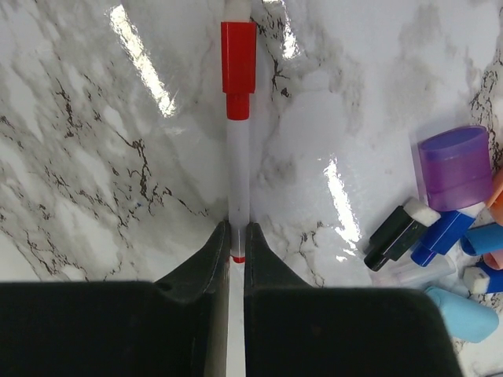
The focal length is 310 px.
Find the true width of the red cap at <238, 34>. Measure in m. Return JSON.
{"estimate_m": 0.011}
